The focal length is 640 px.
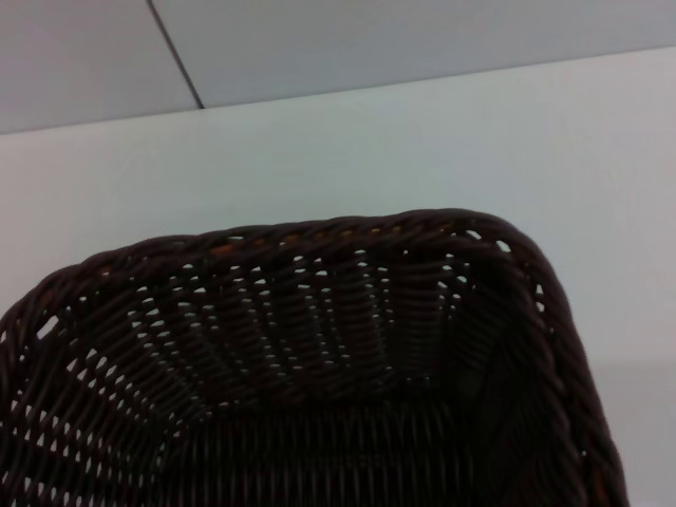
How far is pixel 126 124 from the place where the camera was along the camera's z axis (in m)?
0.445

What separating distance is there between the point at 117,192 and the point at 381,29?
0.196 metres

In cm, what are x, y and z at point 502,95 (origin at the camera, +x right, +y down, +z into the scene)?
(9.9, -10.1, 40.8)

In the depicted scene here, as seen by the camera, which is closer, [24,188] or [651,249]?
[651,249]

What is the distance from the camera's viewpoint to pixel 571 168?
37.1 cm

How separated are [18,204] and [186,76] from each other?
0.140 metres

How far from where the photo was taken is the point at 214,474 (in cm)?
30.4

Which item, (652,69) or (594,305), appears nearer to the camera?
(594,305)

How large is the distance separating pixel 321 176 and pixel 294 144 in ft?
0.113

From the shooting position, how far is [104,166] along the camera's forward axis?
43.1cm

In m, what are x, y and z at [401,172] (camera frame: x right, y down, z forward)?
(0.034, -0.050, 0.388)

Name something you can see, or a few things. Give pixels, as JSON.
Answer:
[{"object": "basket", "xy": [317, 359]}]

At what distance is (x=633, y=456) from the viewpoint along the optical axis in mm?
277

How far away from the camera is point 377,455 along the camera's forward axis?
0.297 metres

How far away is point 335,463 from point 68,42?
0.287 meters

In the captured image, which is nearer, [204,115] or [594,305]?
[594,305]

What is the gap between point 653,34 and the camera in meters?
0.388

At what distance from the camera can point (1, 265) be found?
1.304 feet
